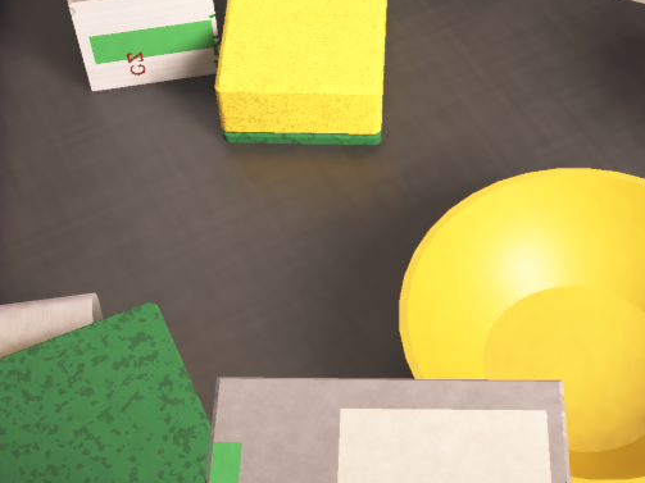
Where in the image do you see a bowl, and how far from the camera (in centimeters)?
(602, 317), 48.4 centimeters

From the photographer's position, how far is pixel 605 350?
1.558ft

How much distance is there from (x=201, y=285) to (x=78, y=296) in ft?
0.169

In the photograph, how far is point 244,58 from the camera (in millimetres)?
532

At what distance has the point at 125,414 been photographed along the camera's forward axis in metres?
0.427

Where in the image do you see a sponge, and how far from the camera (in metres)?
(304, 39), 0.537 metres

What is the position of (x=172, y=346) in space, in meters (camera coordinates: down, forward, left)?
(0.036, 0.441, 0.051)

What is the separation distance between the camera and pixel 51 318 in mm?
468

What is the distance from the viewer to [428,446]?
9.08 inches

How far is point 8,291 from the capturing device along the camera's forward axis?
1.670ft

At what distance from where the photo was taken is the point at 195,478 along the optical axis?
1.350 ft

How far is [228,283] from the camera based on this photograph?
1.661 feet

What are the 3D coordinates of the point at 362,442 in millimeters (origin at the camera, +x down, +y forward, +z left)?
(36, 232, -7)
